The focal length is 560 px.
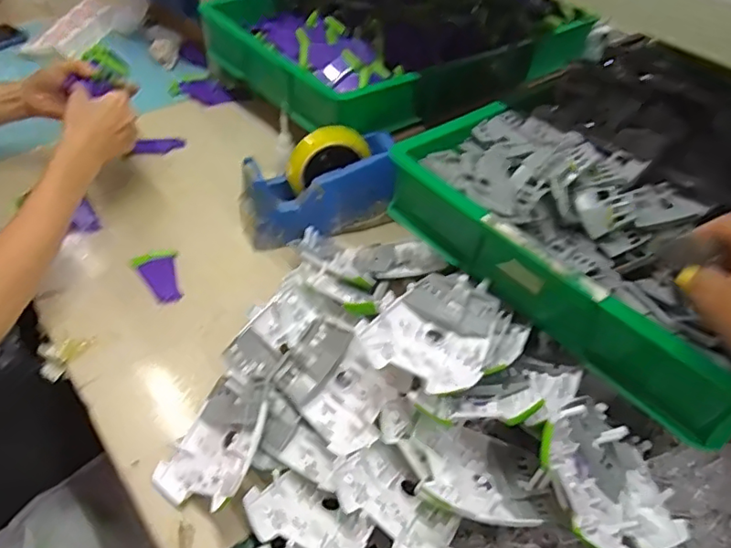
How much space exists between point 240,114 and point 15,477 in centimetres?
59.7

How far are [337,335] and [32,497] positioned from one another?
494mm

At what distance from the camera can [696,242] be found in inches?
14.78

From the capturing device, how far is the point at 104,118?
0.618 meters

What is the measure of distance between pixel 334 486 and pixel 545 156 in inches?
13.80

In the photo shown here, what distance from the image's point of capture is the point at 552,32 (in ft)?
2.823

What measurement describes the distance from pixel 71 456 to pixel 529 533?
0.572 meters

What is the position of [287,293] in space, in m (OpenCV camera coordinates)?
(-0.079, 0.020, 0.559)

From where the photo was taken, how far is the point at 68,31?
100.7cm

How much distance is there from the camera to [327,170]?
654 mm

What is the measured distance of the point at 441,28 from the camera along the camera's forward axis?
765 millimetres

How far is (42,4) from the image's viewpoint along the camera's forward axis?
1.151 metres

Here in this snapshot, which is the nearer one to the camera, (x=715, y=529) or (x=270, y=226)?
(x=715, y=529)

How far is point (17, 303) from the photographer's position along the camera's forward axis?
517 millimetres

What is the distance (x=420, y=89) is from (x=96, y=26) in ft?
2.188

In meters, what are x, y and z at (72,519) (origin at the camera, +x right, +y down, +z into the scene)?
(-0.349, 0.292, 0.653)

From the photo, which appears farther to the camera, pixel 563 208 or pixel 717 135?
pixel 717 135

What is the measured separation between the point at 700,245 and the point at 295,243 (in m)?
0.415

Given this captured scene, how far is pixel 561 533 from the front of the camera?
41.5 centimetres

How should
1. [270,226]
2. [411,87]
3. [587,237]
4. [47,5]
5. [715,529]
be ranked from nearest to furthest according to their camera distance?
[715,529]
[587,237]
[270,226]
[411,87]
[47,5]

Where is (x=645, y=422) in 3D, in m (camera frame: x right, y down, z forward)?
(0.242, 0.128, 0.486)

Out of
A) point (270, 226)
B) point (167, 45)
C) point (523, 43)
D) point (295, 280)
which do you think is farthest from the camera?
point (167, 45)

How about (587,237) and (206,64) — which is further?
(206,64)
